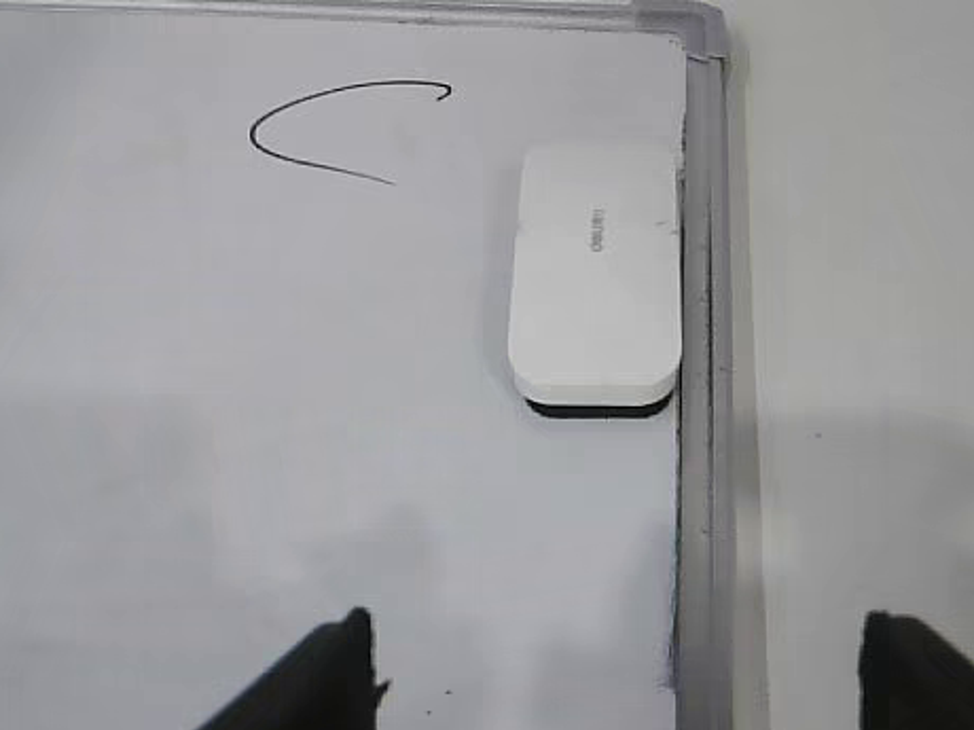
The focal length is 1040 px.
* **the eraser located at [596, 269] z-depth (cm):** 40.8
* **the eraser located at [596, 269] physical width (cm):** 6.5
